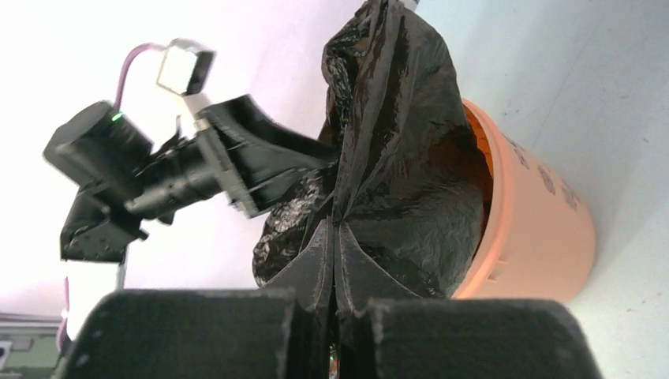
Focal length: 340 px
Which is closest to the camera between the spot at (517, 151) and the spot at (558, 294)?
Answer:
the spot at (517, 151)
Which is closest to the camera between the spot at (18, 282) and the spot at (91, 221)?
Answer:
the spot at (91, 221)
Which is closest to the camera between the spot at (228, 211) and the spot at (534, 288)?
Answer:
the spot at (534, 288)
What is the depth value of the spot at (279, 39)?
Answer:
74.6 cm
